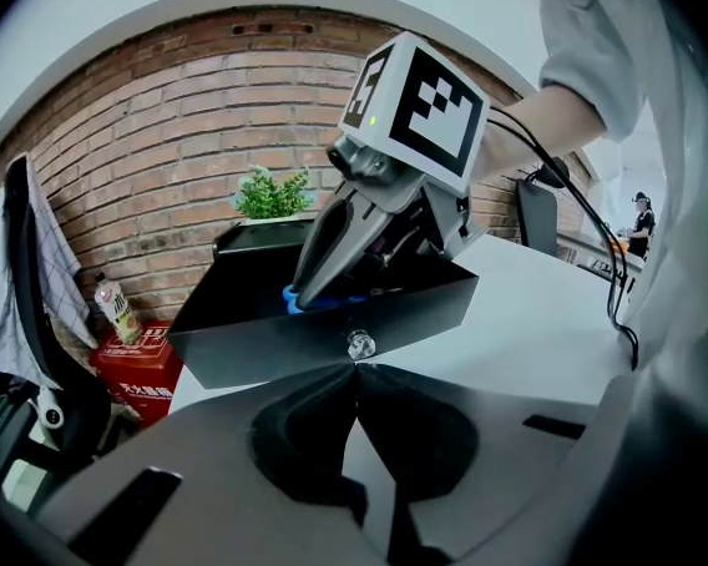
> Nearer to camera: the box wall at pixel (329,337), or the spot at pixel (298,208)?
box wall at pixel (329,337)
> Nearer to camera: the spot at pixel (449,207), or the spot at pixel (418,359)?
spot at pixel (449,207)
> Nearer to camera: the spot at pixel (344,101), or the spot at pixel (387,327)?
spot at pixel (387,327)
> Nearer to camera: the spot at pixel (327,170), or the spot at pixel (483,283)?
spot at pixel (483,283)
> How much distance lies between the spot at pixel (327,170) and the box wall at pixel (329,337), point to point? [cm] Digits only.
49
